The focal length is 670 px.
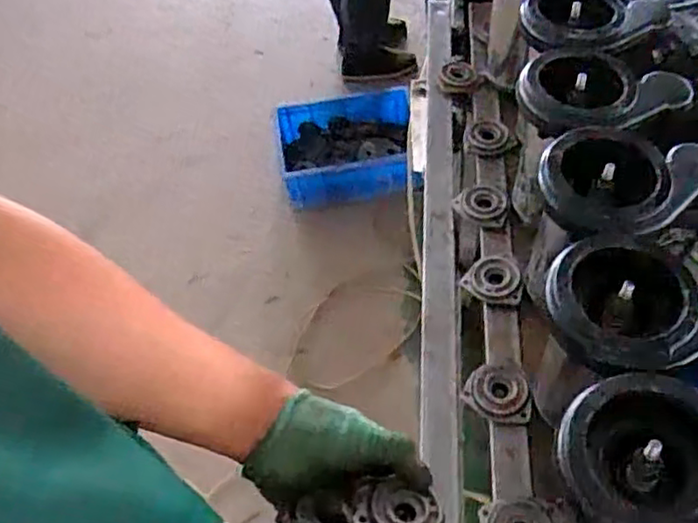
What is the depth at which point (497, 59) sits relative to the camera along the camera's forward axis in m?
0.952

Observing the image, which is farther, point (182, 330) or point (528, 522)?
point (528, 522)

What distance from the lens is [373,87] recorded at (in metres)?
2.013

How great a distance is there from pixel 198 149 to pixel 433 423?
1702 mm

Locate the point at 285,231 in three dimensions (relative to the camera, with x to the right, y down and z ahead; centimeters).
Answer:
(-17.1, -8.4, 192.6)

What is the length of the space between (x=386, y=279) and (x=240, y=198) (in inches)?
22.79

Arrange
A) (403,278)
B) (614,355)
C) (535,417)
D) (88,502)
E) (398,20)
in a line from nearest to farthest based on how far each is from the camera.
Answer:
(88,502) → (614,355) → (535,417) → (403,278) → (398,20)

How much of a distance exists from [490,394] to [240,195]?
5.021 feet

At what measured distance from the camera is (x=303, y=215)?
1.923 metres

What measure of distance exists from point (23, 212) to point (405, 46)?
2.057m

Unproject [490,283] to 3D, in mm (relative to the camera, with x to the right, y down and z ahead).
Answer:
(153, 24, 704)

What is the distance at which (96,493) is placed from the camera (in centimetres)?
32.7

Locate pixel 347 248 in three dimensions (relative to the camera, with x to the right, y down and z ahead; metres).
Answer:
(0.003, -0.035, 1.807)

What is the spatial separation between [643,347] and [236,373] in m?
0.296

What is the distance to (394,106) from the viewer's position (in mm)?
1943

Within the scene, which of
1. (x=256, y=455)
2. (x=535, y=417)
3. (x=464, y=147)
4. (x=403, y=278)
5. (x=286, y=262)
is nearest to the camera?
(x=256, y=455)

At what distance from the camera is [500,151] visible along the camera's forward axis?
0.832 meters

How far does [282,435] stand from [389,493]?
0.293 feet

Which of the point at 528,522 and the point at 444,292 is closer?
the point at 528,522

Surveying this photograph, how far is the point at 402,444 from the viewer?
486mm

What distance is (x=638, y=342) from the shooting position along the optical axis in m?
0.456

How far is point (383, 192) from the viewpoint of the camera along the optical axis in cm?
180.5

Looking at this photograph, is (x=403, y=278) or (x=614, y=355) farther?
(x=403, y=278)
